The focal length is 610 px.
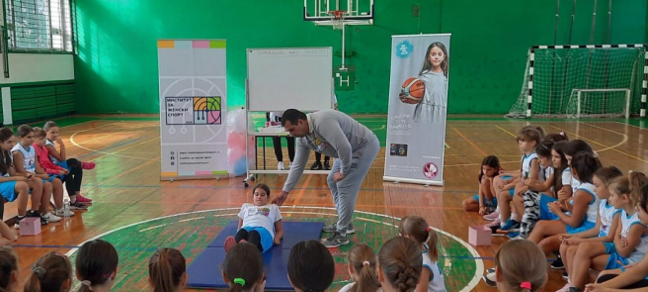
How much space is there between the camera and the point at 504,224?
6.13m

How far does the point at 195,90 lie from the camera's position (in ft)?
27.9

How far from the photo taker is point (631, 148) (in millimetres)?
11102

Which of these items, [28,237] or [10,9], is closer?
[28,237]

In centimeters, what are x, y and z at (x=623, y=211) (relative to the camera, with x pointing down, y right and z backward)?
(42, 193, -407)

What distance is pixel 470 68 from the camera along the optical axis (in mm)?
17622

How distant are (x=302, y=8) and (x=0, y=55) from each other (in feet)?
26.8

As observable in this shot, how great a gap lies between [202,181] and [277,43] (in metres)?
9.68

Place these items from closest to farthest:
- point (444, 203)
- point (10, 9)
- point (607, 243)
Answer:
1. point (607, 243)
2. point (444, 203)
3. point (10, 9)

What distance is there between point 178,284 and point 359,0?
15089 mm

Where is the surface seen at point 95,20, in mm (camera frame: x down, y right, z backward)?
(-3824, -6964, -17998)

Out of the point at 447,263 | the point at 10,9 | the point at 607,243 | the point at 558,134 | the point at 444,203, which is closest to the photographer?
the point at 607,243

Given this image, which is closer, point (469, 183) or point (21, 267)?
point (21, 267)

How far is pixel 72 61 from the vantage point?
18193 millimetres

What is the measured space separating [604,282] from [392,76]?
5043mm

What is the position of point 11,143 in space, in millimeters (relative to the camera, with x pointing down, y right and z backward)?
(-31, -3280, -6141)

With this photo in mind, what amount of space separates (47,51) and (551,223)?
1563 cm

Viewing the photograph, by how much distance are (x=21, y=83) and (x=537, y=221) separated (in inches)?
555

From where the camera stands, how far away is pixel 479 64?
1758 centimetres

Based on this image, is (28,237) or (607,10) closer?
(28,237)

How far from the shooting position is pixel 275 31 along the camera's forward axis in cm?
1759

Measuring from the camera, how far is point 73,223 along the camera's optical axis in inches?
251

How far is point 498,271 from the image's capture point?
2.65m
